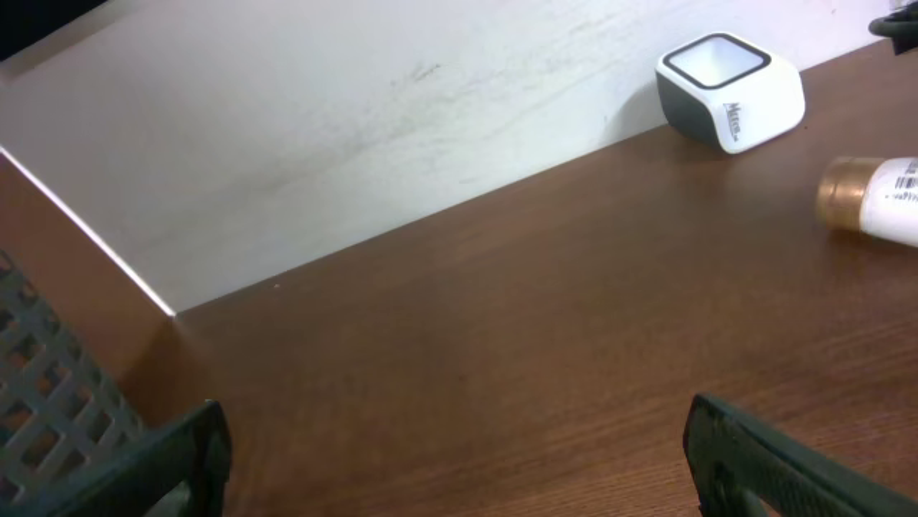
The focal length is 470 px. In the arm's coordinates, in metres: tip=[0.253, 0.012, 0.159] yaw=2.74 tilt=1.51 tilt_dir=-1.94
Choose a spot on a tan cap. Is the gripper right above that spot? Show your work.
Tan cap: pixel (846, 177)
Going straight down, the gripper lands: below the picture
Gap right in the picture ≈ 0.222 m
Gap up in the picture ≈ 0.225 m
Picture right, in the arm's axes = (cos(yaw), sin(yaw)) = (cos(2.74), sin(2.74)) = (-0.920, 0.391)
Picture up, in the arm's axes = (-sin(yaw), cos(yaw)) = (-0.391, -0.920)
Move = gap right × picture right + gap up × picture up = 0.222 × (-0.920, 0.391) + 0.225 × (-0.391, -0.920) = (-0.292, -0.120) m
Target = tip + move = (0.253, 0.012) + (-0.292, -0.120) = (-0.039, -0.108) m
Length of the move = √((-0.292)² + (-0.120)²) = 0.316 m
Lined up (within 0.02 m)? 0.316 ≥ 0.02, so no
